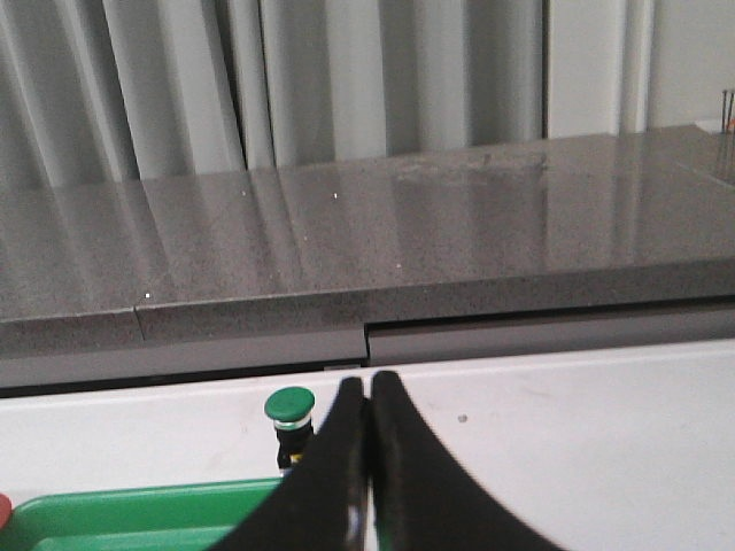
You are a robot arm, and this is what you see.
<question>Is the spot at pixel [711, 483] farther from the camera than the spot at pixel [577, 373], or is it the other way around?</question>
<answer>The spot at pixel [577, 373].</answer>
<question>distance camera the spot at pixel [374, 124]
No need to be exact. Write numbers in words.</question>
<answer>One hundred thirteen centimetres.</answer>
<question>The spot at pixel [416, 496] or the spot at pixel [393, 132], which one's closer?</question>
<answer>The spot at pixel [416, 496].</answer>
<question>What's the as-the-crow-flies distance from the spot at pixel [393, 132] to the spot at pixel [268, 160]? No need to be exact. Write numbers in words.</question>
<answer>Twenty-six centimetres.</answer>
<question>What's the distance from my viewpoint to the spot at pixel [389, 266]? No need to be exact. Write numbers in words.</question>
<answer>Sixty centimetres.</answer>
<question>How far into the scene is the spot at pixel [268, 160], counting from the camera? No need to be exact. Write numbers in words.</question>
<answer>One hundred sixteen centimetres.</answer>
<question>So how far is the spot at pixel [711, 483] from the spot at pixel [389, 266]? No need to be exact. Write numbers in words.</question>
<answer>Thirty-three centimetres.</answer>
